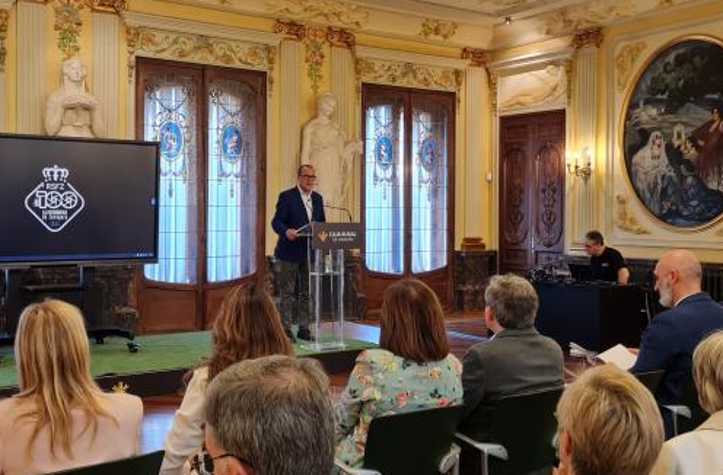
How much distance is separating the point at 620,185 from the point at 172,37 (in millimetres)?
5476

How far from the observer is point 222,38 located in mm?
8766

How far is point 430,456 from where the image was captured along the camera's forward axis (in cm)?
272

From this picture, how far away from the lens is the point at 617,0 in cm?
948

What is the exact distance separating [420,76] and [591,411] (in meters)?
9.42

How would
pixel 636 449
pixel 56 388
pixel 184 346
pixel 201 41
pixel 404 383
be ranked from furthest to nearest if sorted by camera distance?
pixel 201 41 > pixel 184 346 > pixel 404 383 > pixel 56 388 > pixel 636 449

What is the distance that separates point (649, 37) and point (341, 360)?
5497 mm

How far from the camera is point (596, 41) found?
9946 millimetres

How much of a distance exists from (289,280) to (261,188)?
203 cm

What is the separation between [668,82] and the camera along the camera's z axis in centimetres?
919

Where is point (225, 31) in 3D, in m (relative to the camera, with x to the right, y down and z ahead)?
(-1.52, -2.31, 8.76)

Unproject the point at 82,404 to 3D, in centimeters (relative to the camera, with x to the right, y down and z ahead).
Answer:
(-76, 45, 214)

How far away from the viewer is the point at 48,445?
208 centimetres

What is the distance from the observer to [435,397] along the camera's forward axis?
2821 mm

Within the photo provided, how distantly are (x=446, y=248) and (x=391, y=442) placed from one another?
8391 millimetres

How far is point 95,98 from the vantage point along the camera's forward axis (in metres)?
7.79

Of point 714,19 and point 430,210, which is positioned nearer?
point 714,19

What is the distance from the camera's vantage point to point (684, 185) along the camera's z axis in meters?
9.04

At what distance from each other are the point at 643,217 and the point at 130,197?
5807 millimetres

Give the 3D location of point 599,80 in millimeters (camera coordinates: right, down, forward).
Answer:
(2929, -1936, 9962)

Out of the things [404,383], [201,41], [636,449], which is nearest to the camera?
[636,449]

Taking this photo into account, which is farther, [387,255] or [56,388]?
[387,255]

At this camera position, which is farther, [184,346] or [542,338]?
[184,346]
